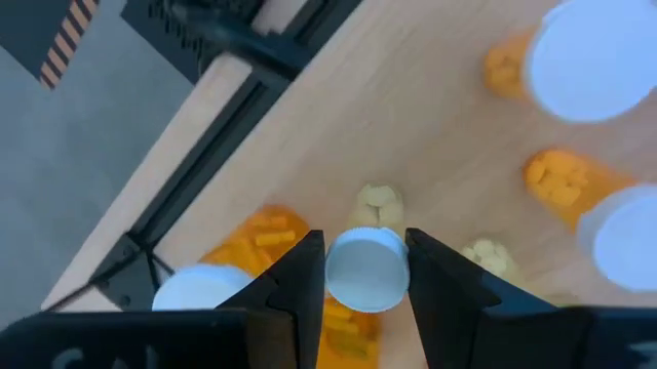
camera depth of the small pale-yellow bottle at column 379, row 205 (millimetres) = 155
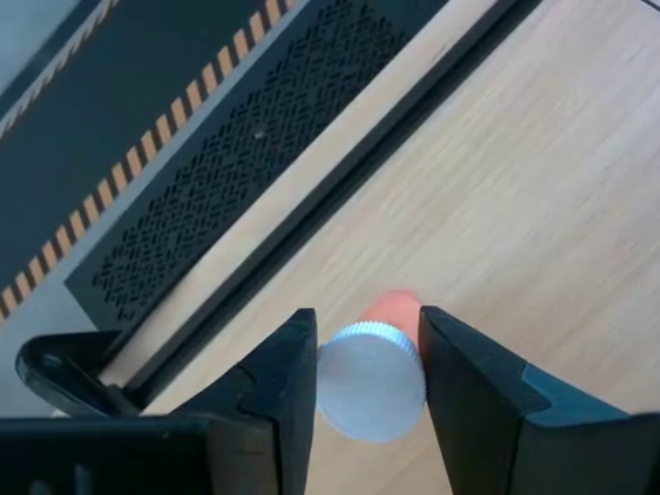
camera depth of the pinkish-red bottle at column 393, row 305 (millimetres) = 157
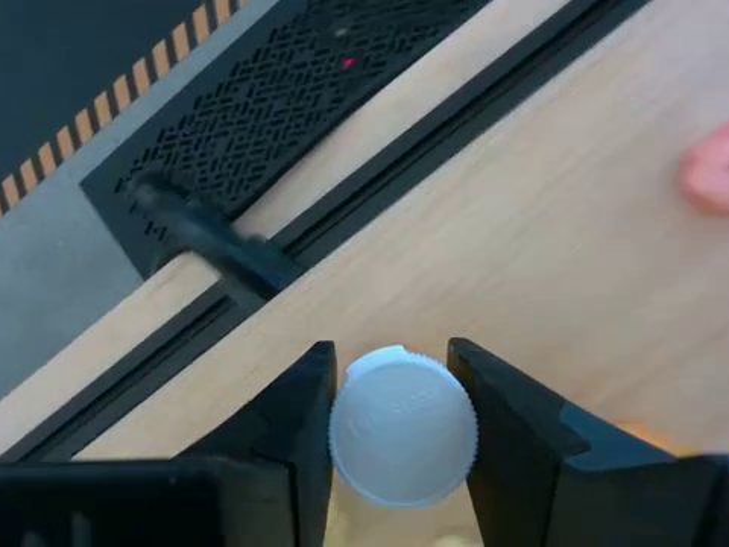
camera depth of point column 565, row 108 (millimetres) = 149
